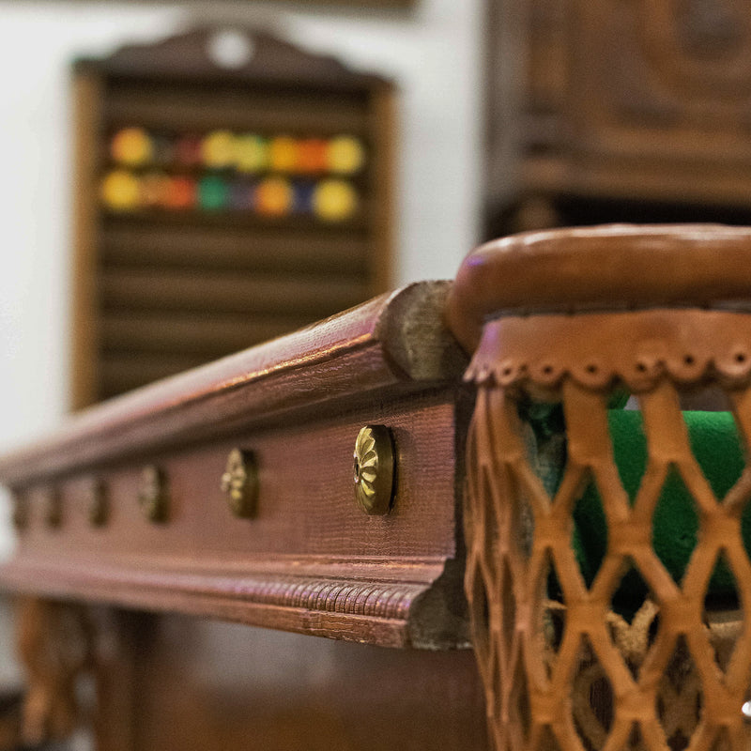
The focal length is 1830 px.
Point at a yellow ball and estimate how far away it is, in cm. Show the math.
Position in the image: (334, 200)
Endpoints: (313, 199), (358, 202)
Size in the image = √((358 - 313)² + (202 - 199)²) = 45 px
True size ≈ 5.4 cm
Distance = focal length × true size / size in the image = 1830 × 5.4 / 45 = 219.6 cm
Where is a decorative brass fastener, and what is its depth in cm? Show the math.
Position in the image: (374, 469)
Endpoints: (374, 425), (374, 514)
Size in the image = 514 - 425 = 89 px
True size ≈ 5.1 cm
Distance = focal length × true size / size in the image = 1830 × 5.1 / 89 = 104.9 cm
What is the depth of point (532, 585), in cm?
97.5
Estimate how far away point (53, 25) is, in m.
2.17
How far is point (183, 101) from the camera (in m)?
2.17
